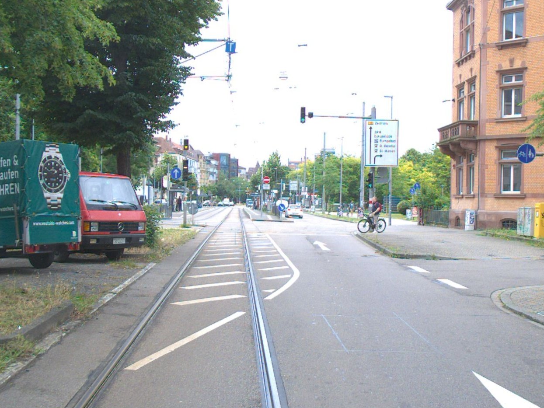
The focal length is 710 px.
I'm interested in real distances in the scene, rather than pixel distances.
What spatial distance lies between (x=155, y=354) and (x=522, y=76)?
3210 cm

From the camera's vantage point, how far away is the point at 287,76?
39129 mm

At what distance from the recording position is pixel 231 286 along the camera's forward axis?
41.8 ft

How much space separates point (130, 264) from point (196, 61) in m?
8.87

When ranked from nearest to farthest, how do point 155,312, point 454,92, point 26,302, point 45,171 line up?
point 26,302 → point 155,312 → point 45,171 → point 454,92

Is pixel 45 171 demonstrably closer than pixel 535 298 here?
No

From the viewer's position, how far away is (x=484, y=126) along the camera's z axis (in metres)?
36.5

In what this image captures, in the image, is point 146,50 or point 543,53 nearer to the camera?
point 146,50

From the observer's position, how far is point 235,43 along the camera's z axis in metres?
20.9

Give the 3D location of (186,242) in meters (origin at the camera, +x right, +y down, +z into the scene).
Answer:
(-2.98, 1.28, 24.91)

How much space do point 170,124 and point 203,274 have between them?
5.09 meters

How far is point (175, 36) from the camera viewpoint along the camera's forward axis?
714 inches

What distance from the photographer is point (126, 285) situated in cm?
1222

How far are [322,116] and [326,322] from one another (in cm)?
2956

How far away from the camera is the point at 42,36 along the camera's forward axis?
28.5 ft

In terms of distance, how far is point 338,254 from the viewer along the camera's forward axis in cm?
2020

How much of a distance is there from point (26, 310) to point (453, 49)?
37.2m

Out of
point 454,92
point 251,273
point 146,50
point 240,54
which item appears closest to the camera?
point 251,273

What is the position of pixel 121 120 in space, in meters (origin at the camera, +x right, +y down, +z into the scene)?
(-3.80, -2.01, 17.90)

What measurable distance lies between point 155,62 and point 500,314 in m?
12.3

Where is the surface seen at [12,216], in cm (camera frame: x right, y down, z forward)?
(-464, 22, 1279)

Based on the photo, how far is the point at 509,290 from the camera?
1279cm
